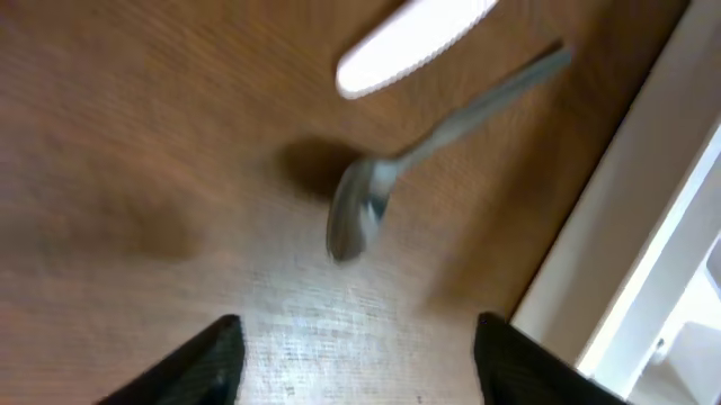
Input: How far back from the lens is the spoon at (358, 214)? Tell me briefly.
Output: It's about 11.0 centimeters away.
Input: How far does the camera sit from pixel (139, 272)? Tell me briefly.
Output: Pixel (139, 272) sits about 9.9 centimeters away.
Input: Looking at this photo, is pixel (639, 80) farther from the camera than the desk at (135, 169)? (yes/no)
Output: yes
